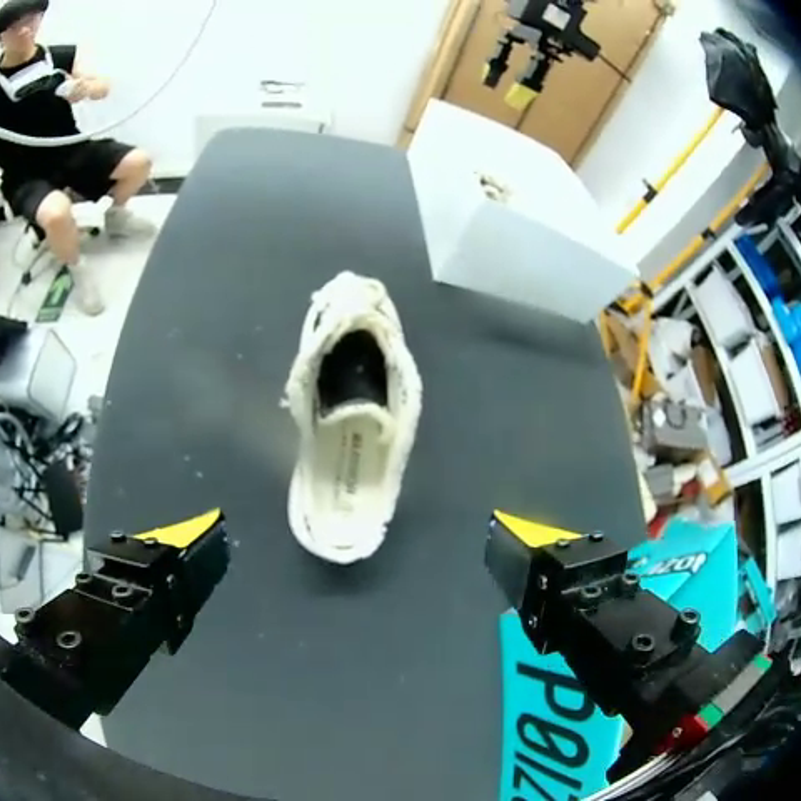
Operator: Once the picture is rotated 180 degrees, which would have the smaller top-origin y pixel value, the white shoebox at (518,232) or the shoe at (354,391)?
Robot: the shoe
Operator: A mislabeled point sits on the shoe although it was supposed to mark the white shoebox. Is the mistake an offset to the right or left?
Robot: left
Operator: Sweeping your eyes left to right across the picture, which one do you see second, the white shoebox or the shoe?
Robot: the white shoebox
